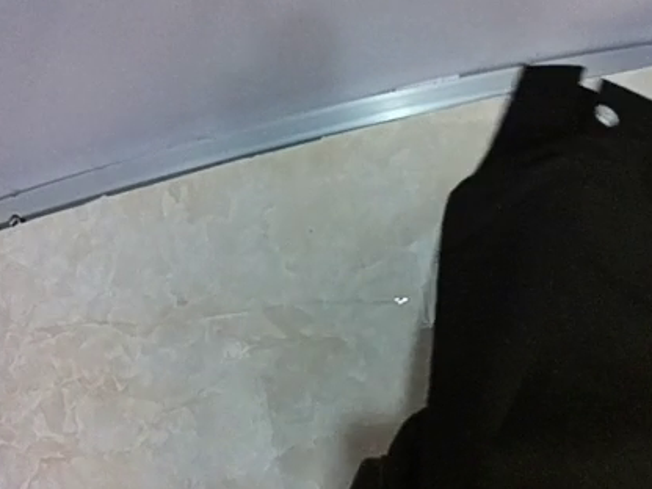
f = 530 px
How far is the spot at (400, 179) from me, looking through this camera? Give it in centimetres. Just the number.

30.8

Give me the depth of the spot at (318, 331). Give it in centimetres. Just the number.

28.8

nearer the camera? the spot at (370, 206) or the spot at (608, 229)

spot at (608, 229)

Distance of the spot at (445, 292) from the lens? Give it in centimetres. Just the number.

27.5

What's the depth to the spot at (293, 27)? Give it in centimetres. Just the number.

26.8

